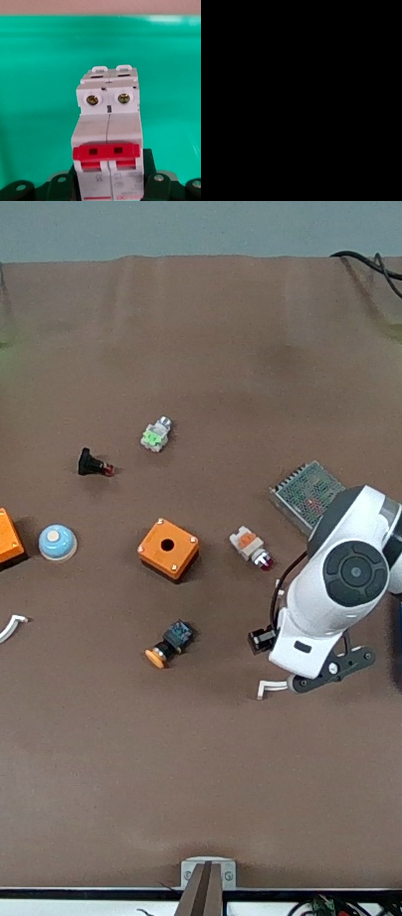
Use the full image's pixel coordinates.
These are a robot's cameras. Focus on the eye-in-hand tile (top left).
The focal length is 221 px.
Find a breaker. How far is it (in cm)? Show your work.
Pixel: (109, 130)
Edges: (72, 135), (142, 132)
Span in the image = √((142 − 72)² + (135 − 132)²) = 70 px
Real span ≈ 3.6 cm
Depth = focal length × real span ÷ span in the image = 221 × 3.6 ÷ 70 = 11.4 cm
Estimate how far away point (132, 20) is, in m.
0.20
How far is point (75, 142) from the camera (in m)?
0.11
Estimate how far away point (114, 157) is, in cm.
10.7
